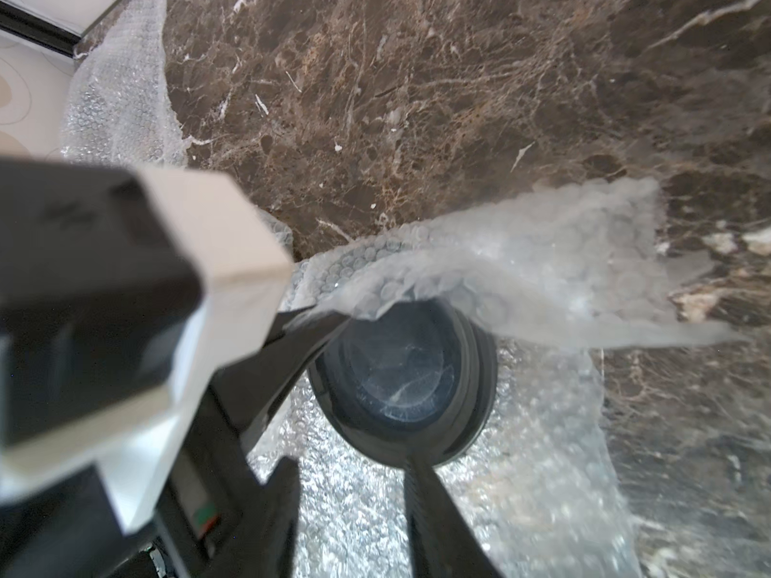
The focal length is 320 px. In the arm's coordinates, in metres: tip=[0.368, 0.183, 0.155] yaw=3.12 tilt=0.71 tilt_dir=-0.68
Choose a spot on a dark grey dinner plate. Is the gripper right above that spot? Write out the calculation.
Dark grey dinner plate: pixel (405, 381)
Going straight down, the gripper lands at: (469, 365)
Offset right in the picture: about -0.047 m
Offset up in the picture: about -0.021 m
Picture right, in the arm's axes = (cos(yaw), sin(yaw)) = (cos(3.12), sin(3.12)) = (-1.000, 0.022)
Picture up, in the arm's axes = (-sin(yaw), cos(yaw)) = (-0.022, -1.000)
Move = offset right * picture right + offset up * picture up = -0.047 * (-1.000, 0.022) + (-0.021) * (-0.022, -1.000) = (0.047, 0.020) m
New position = tip + move = (0.368, 0.183) + (0.047, 0.020) = (0.415, 0.203) m
Length of the move = sqrt(0.047^2 + 0.020^2) = 0.051 m
Lined up (within 0.02 m)? 0.051 >= 0.02, so no
